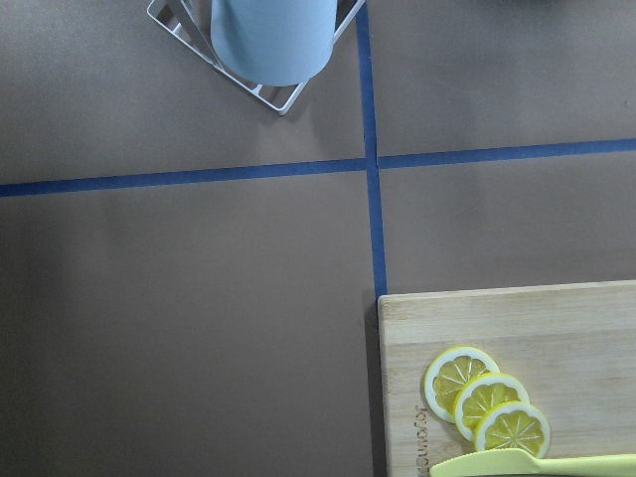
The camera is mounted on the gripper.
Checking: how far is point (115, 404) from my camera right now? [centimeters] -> Approximately 37.4 cm.
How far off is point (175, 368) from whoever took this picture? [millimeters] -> It's about 374 mm away.
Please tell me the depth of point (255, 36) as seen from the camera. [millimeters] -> Point (255, 36) sits about 249 mm away.
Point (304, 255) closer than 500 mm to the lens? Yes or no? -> Yes.
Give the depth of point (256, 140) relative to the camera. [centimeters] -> About 37.3 cm.
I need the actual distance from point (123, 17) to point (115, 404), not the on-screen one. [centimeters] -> About 31.5 cm apart.
